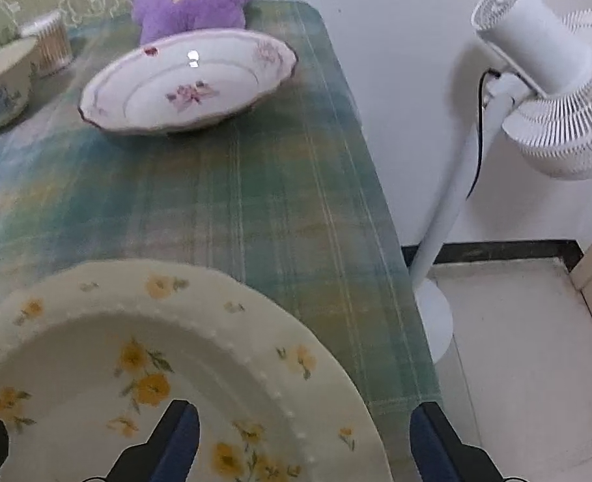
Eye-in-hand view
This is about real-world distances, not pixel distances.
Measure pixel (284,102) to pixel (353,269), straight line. 16.8 cm
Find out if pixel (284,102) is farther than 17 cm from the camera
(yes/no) Yes
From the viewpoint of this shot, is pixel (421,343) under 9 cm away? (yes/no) No
